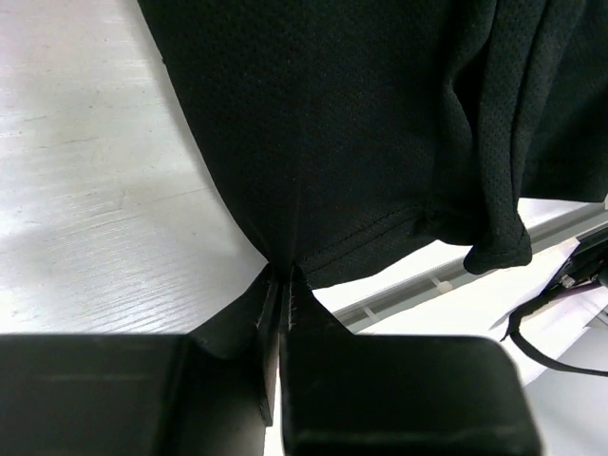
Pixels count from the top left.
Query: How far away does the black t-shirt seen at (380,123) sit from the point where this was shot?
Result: 13.4 centimetres
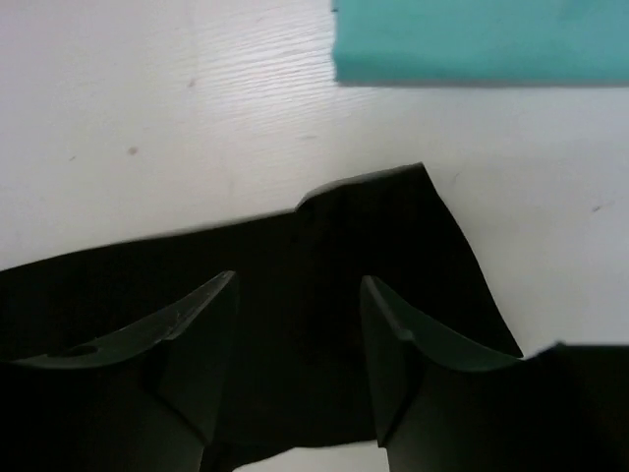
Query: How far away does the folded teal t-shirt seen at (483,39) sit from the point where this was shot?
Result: 23.7 centimetres
